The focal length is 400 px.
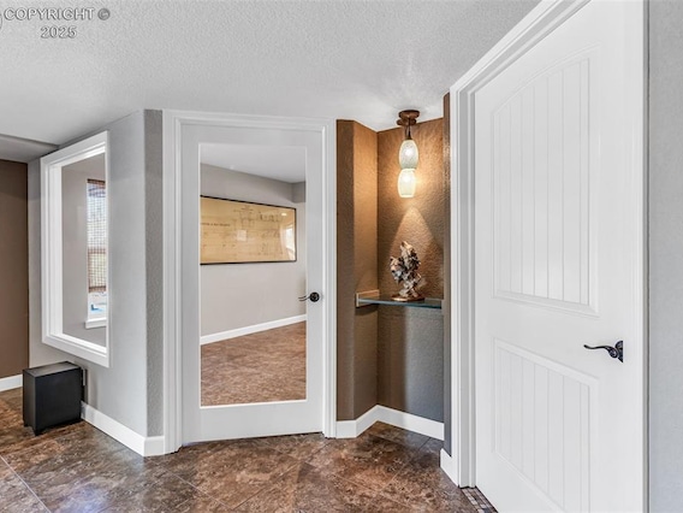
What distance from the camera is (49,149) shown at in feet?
10.6

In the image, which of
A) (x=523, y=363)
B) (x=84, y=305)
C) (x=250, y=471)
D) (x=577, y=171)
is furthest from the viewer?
(x=84, y=305)

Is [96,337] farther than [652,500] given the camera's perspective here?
Yes

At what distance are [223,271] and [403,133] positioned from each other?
1.52 meters

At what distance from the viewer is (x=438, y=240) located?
2.57 metres

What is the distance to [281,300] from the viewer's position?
2608mm

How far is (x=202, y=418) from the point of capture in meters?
2.54

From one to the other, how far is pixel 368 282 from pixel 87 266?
2250mm

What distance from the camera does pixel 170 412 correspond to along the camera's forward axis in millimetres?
2438

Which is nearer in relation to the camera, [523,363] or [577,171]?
[577,171]

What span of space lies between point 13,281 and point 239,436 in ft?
8.72

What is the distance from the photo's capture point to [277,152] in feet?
8.52

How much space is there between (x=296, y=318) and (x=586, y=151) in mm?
1860

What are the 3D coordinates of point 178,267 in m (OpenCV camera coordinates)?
(-0.99, 0.07, 2.45)

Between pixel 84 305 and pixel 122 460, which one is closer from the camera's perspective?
pixel 122 460

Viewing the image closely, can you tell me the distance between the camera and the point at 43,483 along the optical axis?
6.97ft

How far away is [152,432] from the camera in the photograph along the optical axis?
2.42m

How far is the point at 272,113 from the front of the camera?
8.14 feet

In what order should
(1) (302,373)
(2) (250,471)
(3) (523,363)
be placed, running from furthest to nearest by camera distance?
(1) (302,373) > (2) (250,471) > (3) (523,363)

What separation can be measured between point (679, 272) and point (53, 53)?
93.5 inches

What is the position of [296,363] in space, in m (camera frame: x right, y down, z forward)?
(-0.30, 0.70, 2.65)

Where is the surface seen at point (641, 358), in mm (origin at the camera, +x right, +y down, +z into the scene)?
(840, 284, 1117)

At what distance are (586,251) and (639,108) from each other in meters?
0.46
